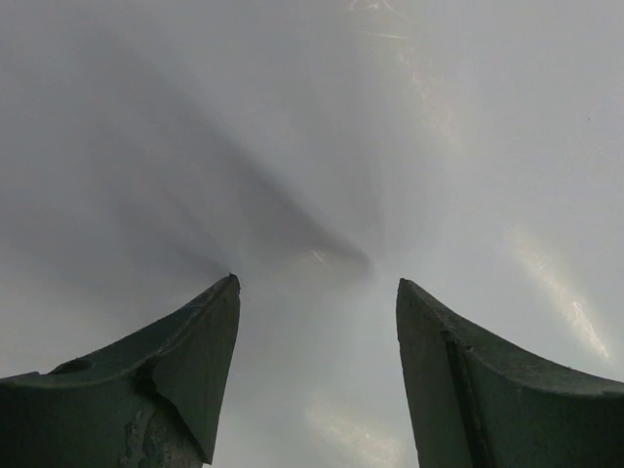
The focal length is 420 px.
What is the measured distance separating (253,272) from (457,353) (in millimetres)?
94

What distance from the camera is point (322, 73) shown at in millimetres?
139

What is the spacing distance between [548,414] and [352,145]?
11.5cm

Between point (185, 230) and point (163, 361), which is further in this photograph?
point (185, 230)

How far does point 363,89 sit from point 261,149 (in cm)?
4.0

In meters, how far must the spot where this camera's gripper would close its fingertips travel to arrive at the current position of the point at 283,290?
0.024

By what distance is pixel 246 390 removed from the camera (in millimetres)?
185

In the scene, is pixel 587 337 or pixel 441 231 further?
pixel 587 337

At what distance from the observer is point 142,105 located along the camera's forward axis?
0.433 feet

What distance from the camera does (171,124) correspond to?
0.136m

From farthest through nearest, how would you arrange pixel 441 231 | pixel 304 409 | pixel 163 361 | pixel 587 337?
pixel 587 337, pixel 304 409, pixel 441 231, pixel 163 361

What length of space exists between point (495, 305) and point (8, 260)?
198 millimetres

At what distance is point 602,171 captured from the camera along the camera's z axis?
0.584ft

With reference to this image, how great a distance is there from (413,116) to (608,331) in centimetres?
16.8

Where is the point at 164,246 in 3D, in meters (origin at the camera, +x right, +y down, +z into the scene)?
(-0.053, 0.004, 0.151)

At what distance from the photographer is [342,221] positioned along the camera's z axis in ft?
0.534

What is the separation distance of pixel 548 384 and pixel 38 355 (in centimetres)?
16.9

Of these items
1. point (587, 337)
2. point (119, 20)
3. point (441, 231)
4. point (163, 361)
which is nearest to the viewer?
point (163, 361)

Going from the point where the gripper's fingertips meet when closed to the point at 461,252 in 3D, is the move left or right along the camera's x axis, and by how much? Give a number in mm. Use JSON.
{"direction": "right", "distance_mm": 63}

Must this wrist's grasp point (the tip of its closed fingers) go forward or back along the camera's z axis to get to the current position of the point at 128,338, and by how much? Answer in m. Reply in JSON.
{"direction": "back", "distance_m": 0.058}

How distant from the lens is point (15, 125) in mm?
126

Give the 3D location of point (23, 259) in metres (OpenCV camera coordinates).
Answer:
(-0.097, 0.009, 0.143)

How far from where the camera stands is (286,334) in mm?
178

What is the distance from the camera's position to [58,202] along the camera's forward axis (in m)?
0.138

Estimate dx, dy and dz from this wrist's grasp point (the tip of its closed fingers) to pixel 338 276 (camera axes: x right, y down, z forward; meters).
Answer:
(0.009, -0.002, 0.023)

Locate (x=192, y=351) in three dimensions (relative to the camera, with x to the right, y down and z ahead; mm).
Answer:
(-26, 26, 92)

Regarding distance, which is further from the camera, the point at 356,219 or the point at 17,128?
the point at 356,219
